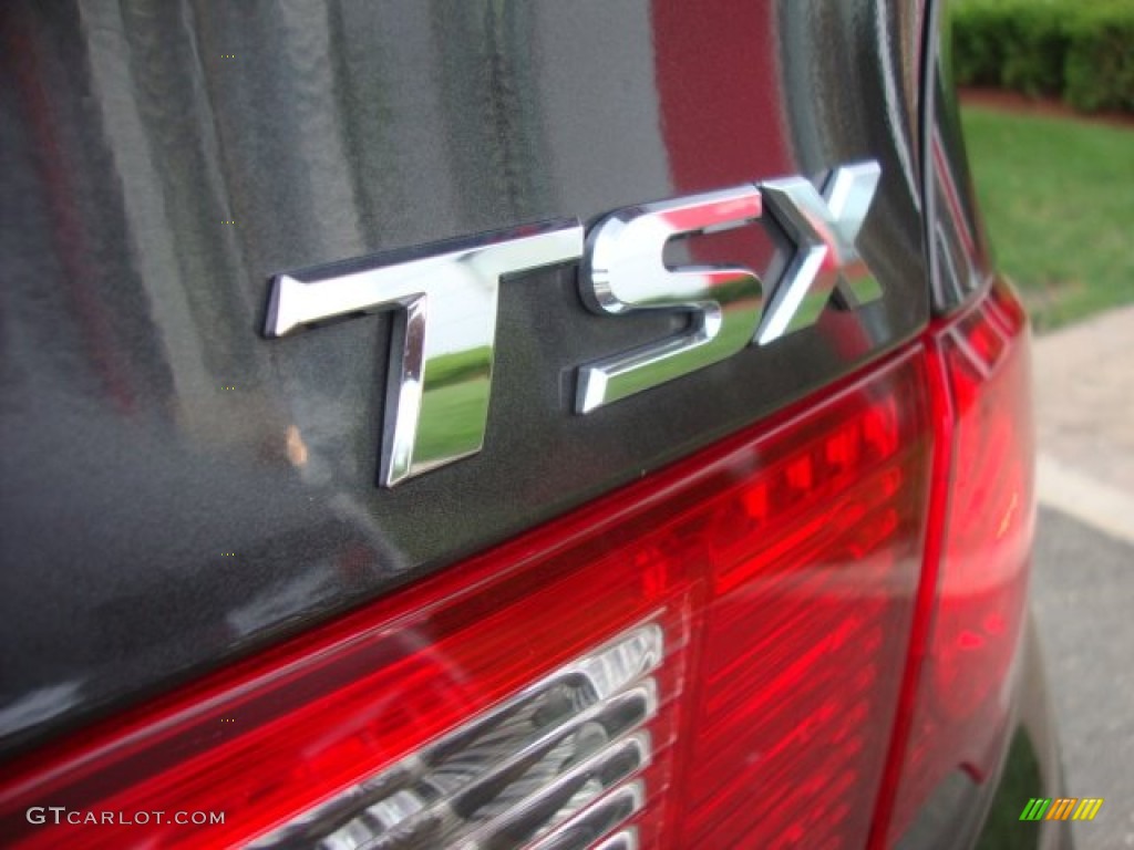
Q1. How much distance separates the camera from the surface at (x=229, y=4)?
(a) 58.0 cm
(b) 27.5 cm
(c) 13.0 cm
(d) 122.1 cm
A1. (b)

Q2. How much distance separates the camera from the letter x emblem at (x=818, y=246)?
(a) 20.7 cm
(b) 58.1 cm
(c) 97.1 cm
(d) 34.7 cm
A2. (d)

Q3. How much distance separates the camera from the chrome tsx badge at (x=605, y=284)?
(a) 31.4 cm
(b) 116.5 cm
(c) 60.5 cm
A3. (a)

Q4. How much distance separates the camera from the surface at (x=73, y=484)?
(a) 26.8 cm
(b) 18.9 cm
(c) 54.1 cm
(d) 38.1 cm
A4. (a)

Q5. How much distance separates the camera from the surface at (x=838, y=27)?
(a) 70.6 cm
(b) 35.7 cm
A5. (b)

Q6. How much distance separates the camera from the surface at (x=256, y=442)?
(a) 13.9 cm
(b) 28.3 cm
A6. (b)

